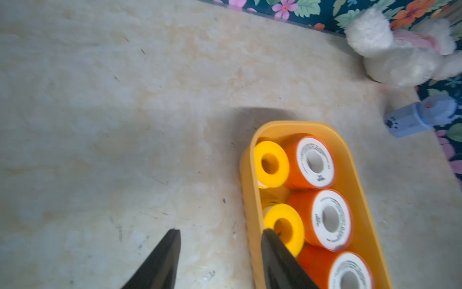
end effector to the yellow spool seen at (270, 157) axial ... 0.129 meters
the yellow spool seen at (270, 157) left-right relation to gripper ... right
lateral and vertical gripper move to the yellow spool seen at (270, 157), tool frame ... right 0.063 meters and down 0.027 meters
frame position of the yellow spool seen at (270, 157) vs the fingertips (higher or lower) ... higher
